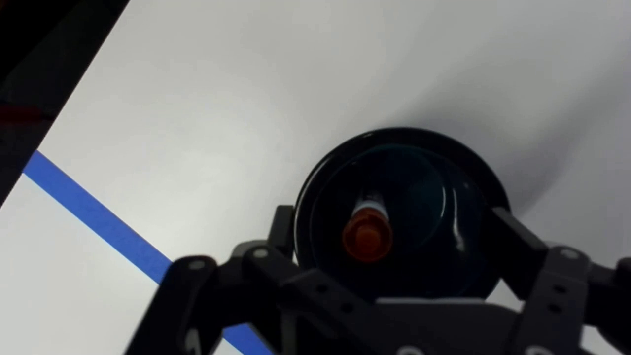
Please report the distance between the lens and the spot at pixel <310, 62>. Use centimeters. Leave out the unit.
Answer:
25.8
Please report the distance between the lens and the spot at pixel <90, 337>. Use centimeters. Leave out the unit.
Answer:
31.1
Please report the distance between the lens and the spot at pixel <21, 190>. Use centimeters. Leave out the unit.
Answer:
29.5
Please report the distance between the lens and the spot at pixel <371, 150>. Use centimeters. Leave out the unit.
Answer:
17.5
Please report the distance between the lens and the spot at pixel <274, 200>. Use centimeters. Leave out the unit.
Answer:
27.6
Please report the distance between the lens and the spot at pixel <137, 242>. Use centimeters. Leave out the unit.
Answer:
29.2
